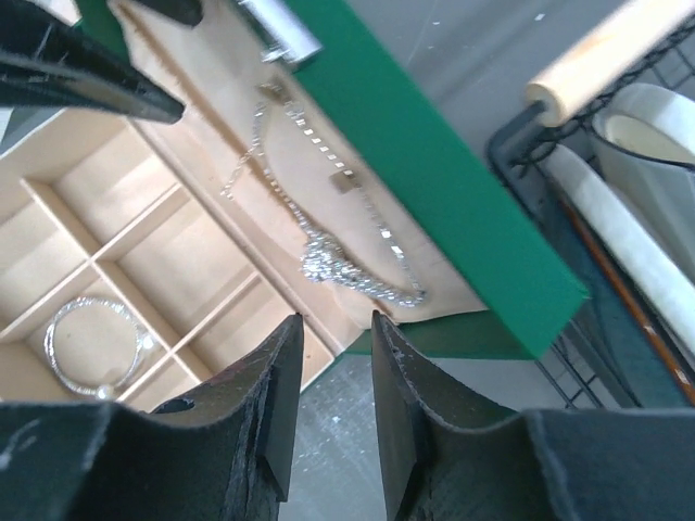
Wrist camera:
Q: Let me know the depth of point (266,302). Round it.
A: It's roughly 32 cm from the lens.
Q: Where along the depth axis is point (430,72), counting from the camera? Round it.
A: Somewhere near 34 cm.
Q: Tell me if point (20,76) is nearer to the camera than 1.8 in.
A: no
